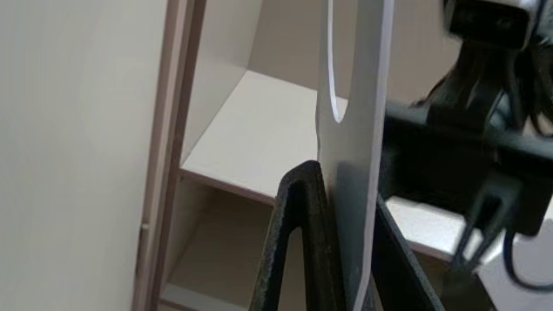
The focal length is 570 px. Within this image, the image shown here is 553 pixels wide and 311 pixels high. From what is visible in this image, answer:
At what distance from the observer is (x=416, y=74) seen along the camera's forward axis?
3.906 feet

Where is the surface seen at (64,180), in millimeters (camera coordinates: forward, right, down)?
(560, -209, 26)

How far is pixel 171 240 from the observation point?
1146 millimetres

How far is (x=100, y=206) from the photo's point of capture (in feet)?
2.33

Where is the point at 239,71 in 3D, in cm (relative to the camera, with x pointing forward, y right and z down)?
(127.9, -8.1, -18.3)

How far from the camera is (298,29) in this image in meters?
1.30

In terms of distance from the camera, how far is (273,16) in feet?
4.28

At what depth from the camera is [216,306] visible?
4.020ft

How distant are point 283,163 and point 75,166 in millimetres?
569

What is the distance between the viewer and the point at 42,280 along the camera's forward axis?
21.63 inches

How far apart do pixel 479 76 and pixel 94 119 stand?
1.380ft

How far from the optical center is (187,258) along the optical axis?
130.8 centimetres

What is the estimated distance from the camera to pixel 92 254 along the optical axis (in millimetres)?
721

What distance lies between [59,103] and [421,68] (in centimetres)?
85.4

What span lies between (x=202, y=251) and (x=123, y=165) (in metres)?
0.60

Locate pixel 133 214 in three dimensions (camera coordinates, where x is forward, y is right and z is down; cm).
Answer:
(91.7, -23.2, 9.7)

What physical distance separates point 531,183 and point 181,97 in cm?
67.7
